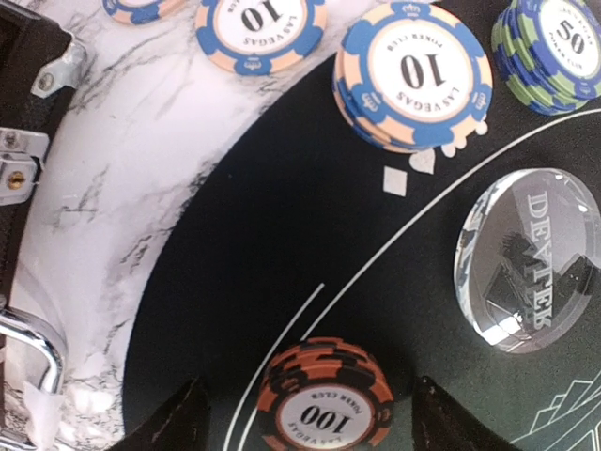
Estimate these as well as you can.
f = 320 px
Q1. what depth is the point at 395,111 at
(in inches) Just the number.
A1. 2.7

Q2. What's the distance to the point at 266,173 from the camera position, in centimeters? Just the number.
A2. 8.6

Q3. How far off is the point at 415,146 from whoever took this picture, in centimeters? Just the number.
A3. 7.2

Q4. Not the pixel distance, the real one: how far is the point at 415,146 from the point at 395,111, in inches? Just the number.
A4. 0.4

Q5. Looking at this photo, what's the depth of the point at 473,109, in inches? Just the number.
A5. 2.7

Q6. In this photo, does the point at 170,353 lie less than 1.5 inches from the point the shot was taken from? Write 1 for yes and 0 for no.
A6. 0

